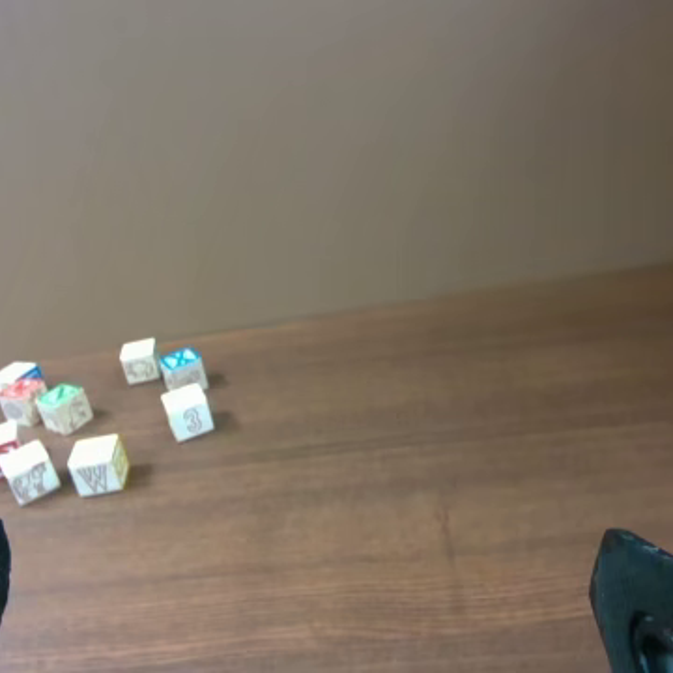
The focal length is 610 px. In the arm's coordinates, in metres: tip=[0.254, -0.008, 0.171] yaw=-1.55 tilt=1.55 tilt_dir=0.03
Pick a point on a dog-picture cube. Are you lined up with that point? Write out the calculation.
Dog-picture cube: pixel (27, 464)
Spot straight below the gripper: below the image
Error right in the image ≈ -0.221 m
Error up in the image ≈ 0.267 m
Image right, in the arm's axes = (cos(yaw), sin(yaw)) = (cos(-1.55), sin(-1.55)) = (0.021, -1.000)
Image up, in the arm's axes = (-sin(yaw), cos(yaw)) = (1.000, 0.021)
Move = error right × image right + error up × image up = -0.221 × (0.021, -1.000) + 0.267 × (1.000, 0.021) = (0.262, 0.227) m
Target = tip + move = (0.254, -0.008) + (0.262, 0.227) = (0.516, 0.219) m
Length of the move = √(0.262² + 0.227²) = 0.347 m
Lined up (within 0.02 m)? 0.347 ≥ 0.02, so no
